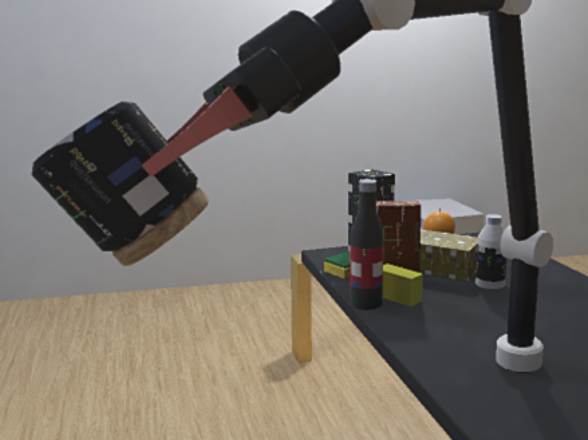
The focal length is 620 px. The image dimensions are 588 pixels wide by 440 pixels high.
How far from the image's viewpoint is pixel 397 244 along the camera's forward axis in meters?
1.209

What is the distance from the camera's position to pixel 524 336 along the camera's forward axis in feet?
2.870

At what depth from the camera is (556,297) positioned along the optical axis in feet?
3.751

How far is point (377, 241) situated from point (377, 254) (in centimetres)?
2.5

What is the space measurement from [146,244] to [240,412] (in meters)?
2.078

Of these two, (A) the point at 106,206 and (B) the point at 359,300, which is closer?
(A) the point at 106,206

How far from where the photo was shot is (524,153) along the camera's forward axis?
2.568 ft

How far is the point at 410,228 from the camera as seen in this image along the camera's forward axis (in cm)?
120.0

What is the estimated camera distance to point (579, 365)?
0.889 metres

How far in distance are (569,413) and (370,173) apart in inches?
28.51

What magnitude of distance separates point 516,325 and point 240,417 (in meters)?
1.701

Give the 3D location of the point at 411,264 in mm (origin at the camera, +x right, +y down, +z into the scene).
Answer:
(232, 89, 1219)

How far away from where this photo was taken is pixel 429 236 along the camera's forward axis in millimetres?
1335

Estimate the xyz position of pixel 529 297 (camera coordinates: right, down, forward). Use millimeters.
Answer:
(336, 113, 860)

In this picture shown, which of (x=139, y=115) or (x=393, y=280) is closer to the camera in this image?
(x=139, y=115)

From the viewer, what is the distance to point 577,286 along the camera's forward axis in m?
1.192

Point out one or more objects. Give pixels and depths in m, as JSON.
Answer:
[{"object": "box", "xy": [401, 233], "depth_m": 1.203}, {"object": "bottle", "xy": [366, 252], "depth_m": 1.098}, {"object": "jar", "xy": [121, 183], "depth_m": 0.461}]

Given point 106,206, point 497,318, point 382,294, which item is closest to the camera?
point 106,206
